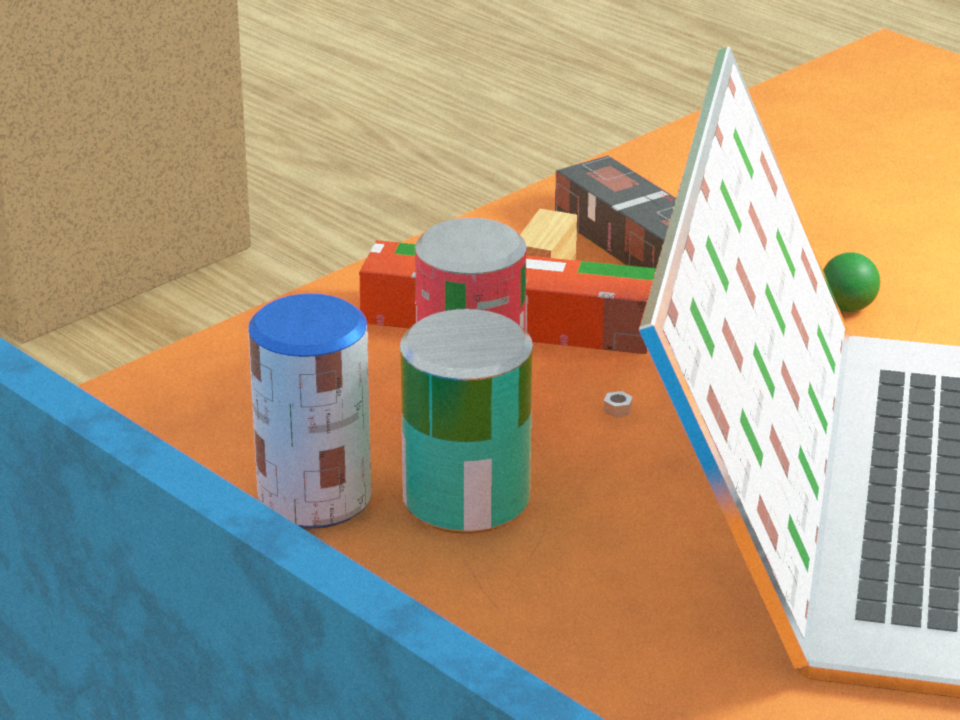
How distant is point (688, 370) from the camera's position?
1.146 metres

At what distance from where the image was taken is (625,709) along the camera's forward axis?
118.6cm

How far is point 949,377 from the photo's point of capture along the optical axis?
1444mm

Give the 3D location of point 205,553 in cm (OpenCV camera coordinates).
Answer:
(-9.9, 7.0, 83.0)

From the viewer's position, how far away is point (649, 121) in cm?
349.1

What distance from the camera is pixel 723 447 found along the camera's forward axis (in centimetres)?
116.5

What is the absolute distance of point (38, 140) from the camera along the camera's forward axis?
2.810 m

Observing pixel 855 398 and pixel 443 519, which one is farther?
pixel 855 398

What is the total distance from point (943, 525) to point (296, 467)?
1.203 feet

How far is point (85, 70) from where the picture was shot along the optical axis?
9.255 ft

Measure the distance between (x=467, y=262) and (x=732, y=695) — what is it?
30.6 centimetres

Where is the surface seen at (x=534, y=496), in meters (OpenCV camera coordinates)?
(0.032, 0.080, 1.353)

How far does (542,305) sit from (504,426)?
21.8 centimetres

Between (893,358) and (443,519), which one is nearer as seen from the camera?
(443,519)

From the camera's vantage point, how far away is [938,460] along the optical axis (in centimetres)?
136.3

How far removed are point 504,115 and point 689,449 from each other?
7.076 feet

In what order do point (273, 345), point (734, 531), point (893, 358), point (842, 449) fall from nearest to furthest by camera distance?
point (734, 531) < point (273, 345) < point (842, 449) < point (893, 358)

